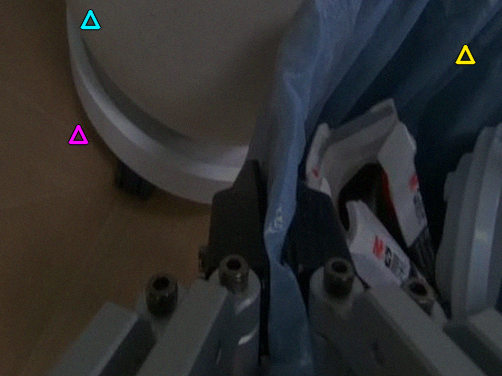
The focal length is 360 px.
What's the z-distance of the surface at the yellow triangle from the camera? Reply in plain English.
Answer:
That's 19.7 centimeters.
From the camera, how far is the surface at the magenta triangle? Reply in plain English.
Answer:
48.9 centimeters or so.
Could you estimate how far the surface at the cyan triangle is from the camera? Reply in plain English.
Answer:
The surface at the cyan triangle sits about 31.1 centimeters away.
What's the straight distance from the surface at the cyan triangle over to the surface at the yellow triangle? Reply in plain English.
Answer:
Around 28.9 centimeters.
